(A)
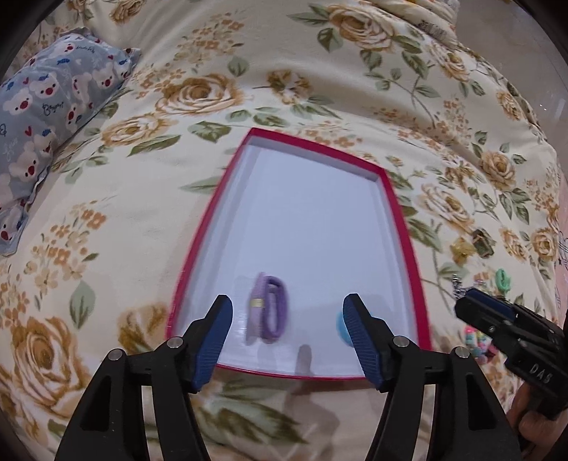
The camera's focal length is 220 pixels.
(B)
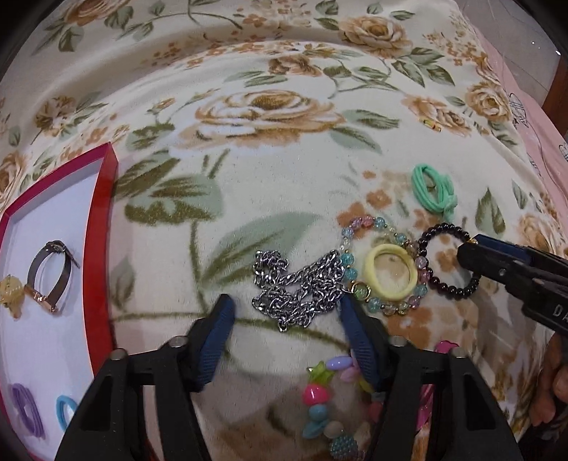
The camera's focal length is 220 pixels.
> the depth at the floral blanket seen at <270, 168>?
16.2 centimeters.
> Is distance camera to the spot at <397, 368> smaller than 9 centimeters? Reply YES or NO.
YES.
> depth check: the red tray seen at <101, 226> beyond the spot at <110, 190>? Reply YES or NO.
NO.
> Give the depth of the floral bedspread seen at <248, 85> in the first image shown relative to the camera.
39.6 centimeters.
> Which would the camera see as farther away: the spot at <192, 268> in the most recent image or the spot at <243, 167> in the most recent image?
The spot at <243, 167> in the most recent image.
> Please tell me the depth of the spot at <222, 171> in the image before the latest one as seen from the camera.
27.7 centimeters.
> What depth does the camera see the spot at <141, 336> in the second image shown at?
9.8 centimeters.
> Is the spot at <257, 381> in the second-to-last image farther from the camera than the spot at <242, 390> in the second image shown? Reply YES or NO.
YES.
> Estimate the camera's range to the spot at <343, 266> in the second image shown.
12.5 centimeters.
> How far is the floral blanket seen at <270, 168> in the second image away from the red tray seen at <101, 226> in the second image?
13.8 centimeters.
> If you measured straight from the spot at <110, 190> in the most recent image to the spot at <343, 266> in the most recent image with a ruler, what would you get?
19.9 centimeters.
